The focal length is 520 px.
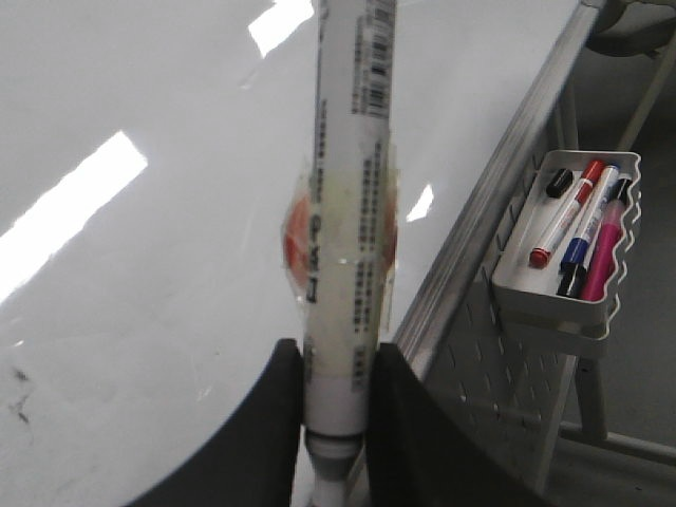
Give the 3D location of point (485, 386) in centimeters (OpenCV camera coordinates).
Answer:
(12.5, 13.1, 44.6)

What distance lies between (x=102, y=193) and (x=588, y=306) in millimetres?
348

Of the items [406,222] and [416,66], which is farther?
[416,66]

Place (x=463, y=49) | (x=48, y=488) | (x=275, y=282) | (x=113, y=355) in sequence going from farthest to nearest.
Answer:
(x=463, y=49)
(x=275, y=282)
(x=113, y=355)
(x=48, y=488)

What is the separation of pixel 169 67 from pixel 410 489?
23.8 centimetres

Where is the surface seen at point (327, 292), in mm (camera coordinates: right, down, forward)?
(-2, 12, 104)

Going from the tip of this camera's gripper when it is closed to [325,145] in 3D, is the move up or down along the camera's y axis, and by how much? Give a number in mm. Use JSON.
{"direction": "up", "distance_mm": 50}

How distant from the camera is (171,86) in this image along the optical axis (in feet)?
0.819

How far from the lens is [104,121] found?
227mm

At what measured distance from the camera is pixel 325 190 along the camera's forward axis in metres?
0.101

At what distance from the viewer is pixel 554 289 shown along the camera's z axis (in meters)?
0.425

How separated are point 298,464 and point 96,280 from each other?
0.324 feet

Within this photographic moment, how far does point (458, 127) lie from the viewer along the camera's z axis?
30.8cm

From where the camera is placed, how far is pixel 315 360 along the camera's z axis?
106 millimetres

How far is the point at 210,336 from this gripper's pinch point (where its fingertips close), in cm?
9.4

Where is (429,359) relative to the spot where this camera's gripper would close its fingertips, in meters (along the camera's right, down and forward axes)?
(0.038, 0.020, 0.103)

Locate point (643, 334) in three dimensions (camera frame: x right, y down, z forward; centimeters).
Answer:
(64.9, 21.7, 112.0)

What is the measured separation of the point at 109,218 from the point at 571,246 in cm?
37.6

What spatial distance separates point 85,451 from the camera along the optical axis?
166 mm

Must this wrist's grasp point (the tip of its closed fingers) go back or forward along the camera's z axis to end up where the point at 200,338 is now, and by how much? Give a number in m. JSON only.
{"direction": "forward", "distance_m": 0.079}

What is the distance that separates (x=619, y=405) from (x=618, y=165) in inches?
28.11

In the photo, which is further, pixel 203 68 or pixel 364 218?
pixel 203 68

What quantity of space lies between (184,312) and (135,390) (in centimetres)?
3.2

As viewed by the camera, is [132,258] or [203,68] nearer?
[132,258]

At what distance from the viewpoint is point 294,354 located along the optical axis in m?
0.105

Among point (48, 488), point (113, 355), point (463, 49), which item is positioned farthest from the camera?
point (463, 49)

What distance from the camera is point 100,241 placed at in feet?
0.659
